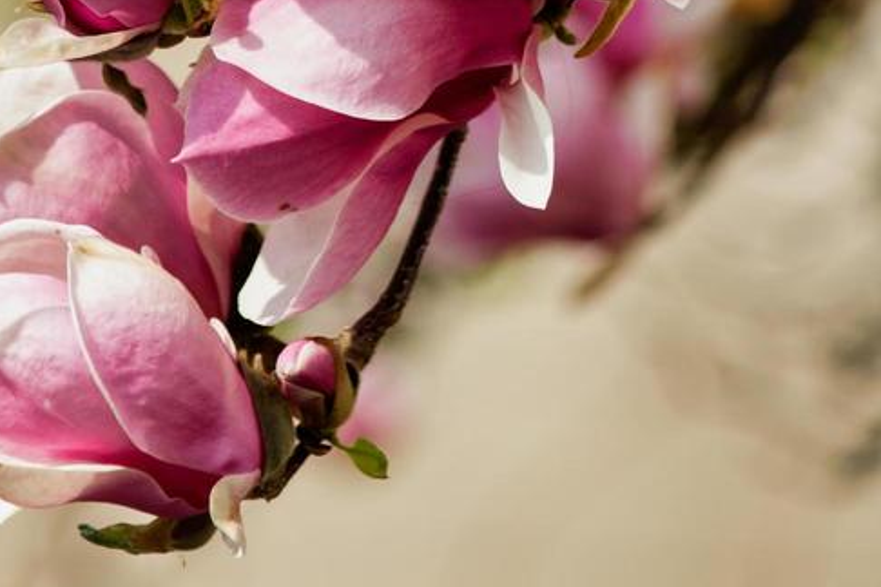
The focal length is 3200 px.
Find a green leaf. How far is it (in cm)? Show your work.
Location: (151, 535)
Edge pixels: (84, 538), (212, 533)
Apparent size = √((212 − 84)² + (538 − 533)²) = 128 px
True size ≈ 2.7 cm
Distance from the camera = focal length × true size ÷ apparent size = 3200 × 2.7 ÷ 128 = 67.5 cm
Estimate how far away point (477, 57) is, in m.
0.629
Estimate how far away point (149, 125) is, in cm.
69.7
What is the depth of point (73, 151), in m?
0.677
